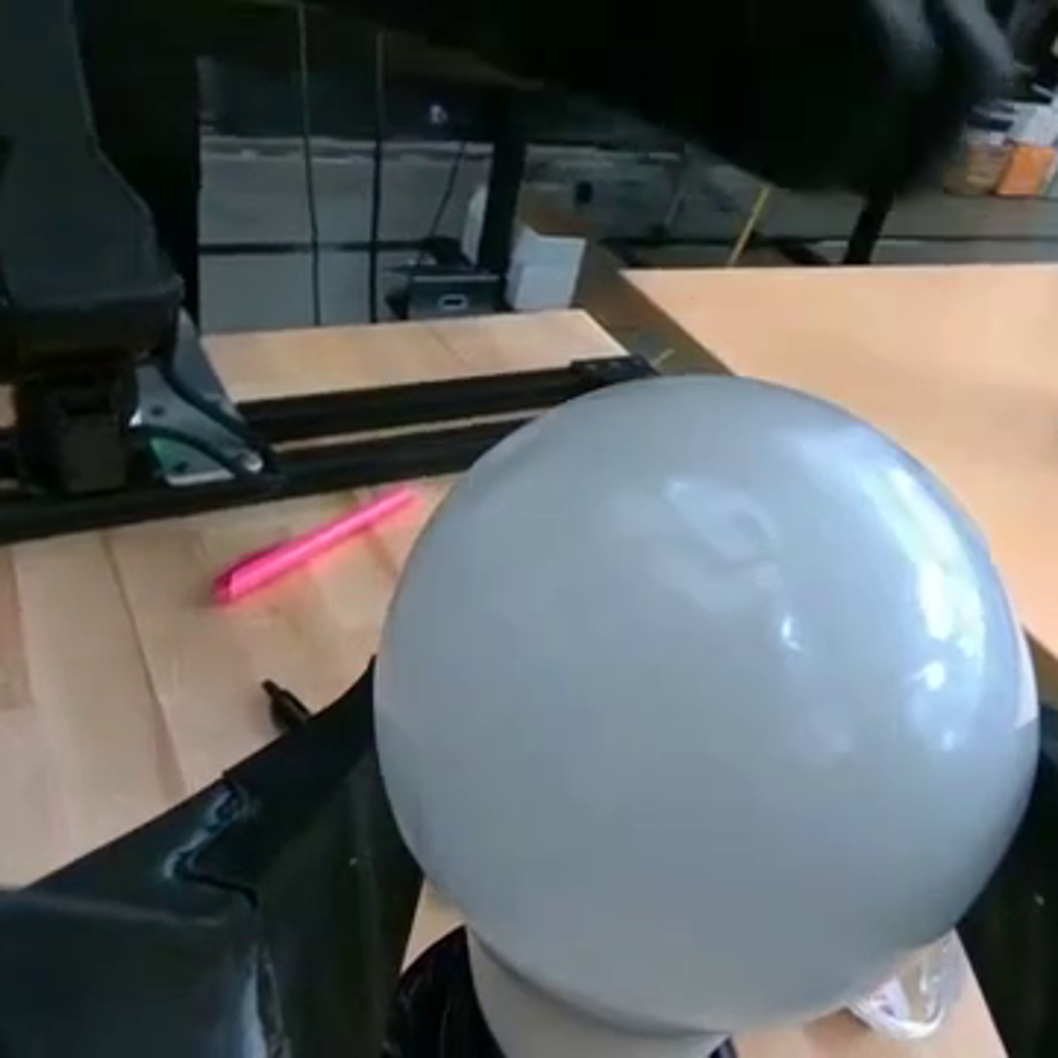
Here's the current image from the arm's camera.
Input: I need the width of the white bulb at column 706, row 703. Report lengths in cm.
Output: Best guess: 5 cm.
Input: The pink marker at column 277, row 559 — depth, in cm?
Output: I'd estimate 43 cm.
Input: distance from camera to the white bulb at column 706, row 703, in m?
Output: It's roughly 0.07 m from the lens.
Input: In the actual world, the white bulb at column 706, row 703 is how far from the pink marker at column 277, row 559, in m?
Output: Approximately 0.39 m.
